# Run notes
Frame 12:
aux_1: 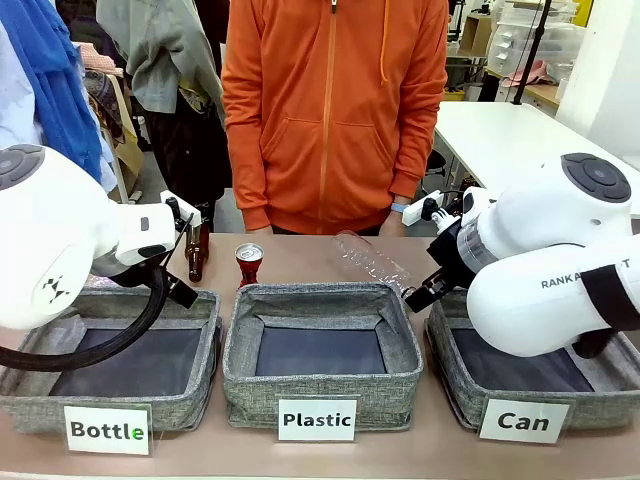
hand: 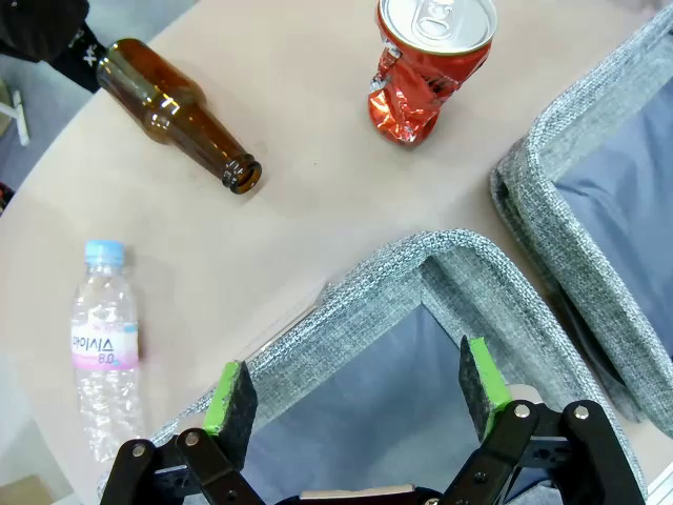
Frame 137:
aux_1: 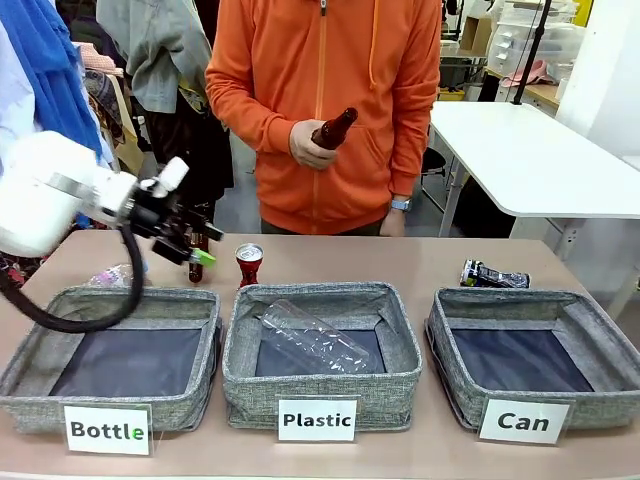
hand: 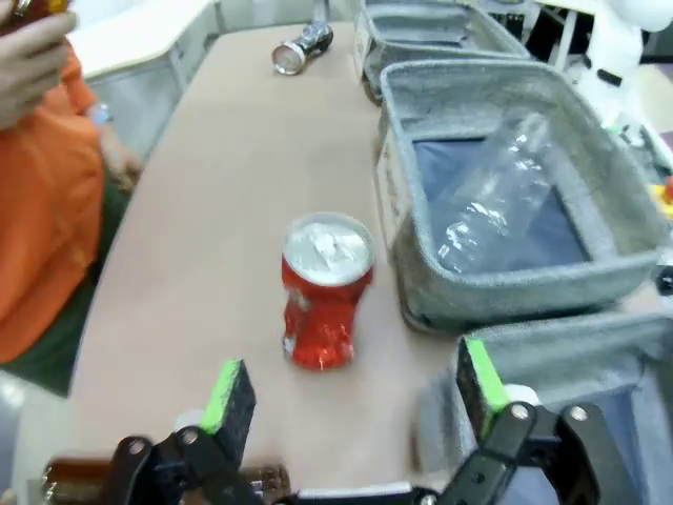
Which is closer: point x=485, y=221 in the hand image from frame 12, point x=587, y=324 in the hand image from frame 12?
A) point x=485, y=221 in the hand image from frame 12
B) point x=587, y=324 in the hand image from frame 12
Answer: B
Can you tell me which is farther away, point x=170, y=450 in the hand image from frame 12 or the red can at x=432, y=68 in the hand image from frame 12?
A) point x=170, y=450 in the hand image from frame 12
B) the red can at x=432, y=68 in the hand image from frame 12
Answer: B
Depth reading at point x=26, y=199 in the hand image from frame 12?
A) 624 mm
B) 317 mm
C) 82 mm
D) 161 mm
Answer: B
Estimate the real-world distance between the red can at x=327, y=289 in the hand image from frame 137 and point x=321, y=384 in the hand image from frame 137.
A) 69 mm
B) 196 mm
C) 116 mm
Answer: C
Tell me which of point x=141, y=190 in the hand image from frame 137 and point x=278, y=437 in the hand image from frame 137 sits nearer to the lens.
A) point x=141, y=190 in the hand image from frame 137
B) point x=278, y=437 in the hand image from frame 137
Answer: B
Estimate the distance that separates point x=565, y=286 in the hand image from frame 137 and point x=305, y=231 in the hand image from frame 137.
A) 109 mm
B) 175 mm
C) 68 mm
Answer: B
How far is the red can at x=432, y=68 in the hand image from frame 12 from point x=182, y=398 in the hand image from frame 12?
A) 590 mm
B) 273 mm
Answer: B
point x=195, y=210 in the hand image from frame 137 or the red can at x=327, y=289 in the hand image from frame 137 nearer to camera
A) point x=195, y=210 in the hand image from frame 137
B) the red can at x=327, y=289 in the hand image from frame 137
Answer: B
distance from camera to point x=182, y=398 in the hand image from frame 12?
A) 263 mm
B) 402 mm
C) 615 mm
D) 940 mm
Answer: A
